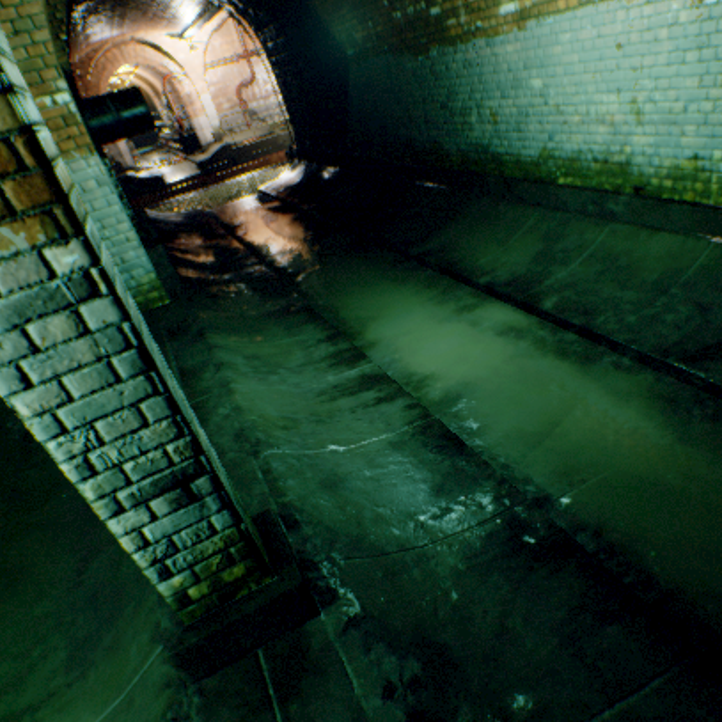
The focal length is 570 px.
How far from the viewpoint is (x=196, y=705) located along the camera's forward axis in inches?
91.8

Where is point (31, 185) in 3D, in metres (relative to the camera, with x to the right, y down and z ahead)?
(-0.89, -0.46, 1.76)

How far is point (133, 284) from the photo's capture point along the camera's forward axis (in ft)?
22.1

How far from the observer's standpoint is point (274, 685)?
7.51ft

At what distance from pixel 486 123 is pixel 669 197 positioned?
3.15m

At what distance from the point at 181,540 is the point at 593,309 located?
418 cm

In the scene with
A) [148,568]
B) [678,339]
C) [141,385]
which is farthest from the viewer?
[678,339]

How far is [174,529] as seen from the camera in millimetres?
2269

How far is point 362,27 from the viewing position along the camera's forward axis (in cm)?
1005

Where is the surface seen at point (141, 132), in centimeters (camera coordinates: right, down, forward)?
(-358, -372, 1060)

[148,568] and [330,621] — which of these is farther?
[330,621]

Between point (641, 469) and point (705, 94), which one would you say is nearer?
point (641, 469)

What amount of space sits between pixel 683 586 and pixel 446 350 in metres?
3.30

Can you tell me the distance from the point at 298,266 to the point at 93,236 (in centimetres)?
751

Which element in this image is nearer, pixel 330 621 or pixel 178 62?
pixel 330 621

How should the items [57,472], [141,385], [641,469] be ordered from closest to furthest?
[141,385] → [641,469] → [57,472]

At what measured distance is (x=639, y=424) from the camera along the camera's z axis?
3734 millimetres

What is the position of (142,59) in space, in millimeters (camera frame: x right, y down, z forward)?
(-9182, -12772, 27842)

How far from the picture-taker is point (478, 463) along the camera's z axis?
12.1ft

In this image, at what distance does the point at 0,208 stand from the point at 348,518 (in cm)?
224

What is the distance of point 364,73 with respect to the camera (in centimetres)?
1079

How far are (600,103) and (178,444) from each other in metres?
5.55

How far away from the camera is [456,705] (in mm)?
2089
